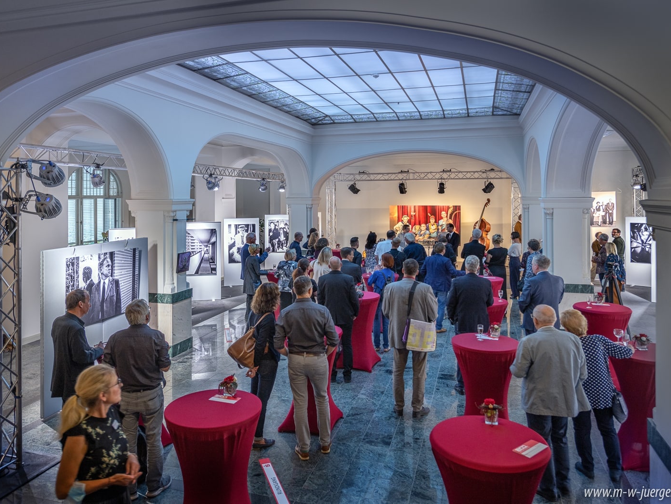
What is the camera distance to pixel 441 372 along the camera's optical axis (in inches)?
257

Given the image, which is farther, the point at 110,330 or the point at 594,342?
the point at 110,330

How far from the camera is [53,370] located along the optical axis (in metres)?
4.10

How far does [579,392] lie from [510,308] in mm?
7089

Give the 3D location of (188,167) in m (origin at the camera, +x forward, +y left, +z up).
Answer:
(7.73, 2.22, 1.27)

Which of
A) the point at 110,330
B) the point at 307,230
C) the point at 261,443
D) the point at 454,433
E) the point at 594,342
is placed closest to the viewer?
the point at 454,433

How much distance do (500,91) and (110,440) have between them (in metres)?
8.04

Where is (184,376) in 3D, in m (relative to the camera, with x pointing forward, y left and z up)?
(6.52, 1.92, -1.57)

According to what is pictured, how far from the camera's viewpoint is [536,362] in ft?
11.7

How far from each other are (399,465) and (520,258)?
7532mm

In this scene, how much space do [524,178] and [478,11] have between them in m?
8.46

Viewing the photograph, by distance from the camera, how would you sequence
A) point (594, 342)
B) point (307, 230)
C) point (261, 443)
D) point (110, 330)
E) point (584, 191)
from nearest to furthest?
point (594, 342) → point (261, 443) → point (110, 330) → point (584, 191) → point (307, 230)

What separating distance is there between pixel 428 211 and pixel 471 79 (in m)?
10.8

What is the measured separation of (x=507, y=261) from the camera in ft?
50.3

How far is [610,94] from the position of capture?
10.4ft

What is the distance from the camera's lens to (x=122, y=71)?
435 centimetres

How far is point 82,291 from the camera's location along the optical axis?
412 cm

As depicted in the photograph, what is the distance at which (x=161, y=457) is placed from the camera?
12.3 ft

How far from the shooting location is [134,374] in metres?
3.57

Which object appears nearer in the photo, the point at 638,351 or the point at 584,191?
the point at 638,351

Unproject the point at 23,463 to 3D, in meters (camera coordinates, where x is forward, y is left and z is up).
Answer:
(4.27, 2.61, -1.77)

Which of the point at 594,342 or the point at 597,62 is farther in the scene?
the point at 594,342

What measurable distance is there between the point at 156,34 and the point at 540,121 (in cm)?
664
